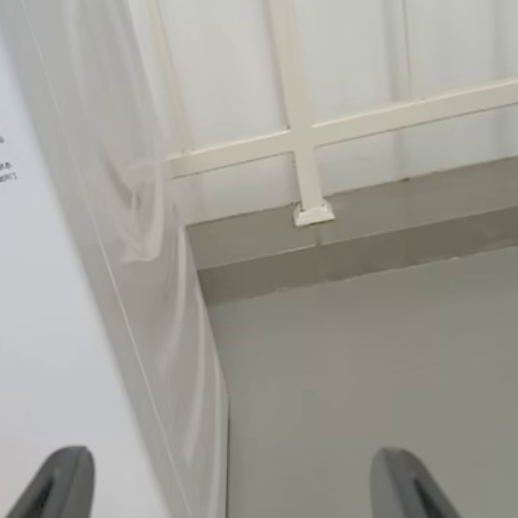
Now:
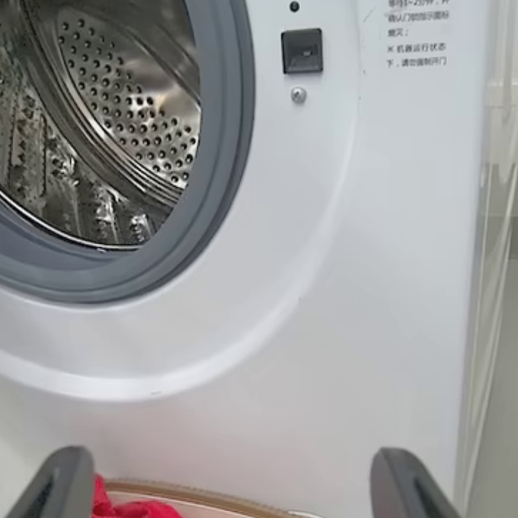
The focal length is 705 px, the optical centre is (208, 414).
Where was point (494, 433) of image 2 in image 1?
[239, 458]
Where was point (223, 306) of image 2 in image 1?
out of view
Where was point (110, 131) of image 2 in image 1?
out of view
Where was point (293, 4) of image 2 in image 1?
out of view
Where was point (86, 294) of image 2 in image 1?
out of view
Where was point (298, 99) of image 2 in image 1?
out of view
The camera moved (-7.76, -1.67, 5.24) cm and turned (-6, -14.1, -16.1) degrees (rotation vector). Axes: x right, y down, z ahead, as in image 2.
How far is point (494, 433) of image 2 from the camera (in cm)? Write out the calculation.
Same point in image 1: (239, 458)
Lens distortion: small
Without the rotation = (239, 458) rotated by (6, 14.1, 16.1) degrees = (412, 417)
Parallax in x = 412 - 494 = -82 px
Pixels from centre = 412 - 208 = 204 px
Depth = (focal length * move right - pixels from centre * move ahead) / parallax = (705 * (-7.76) - 204 * 5.24) / (-82) = (-5470.8 - 1068.96) / (-82) = -6539.76 / (-82) = 79.8 cm
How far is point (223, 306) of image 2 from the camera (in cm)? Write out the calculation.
Same point in image 1: out of view, so can't triangulate
Estimated depth ≈ 48.7 cm
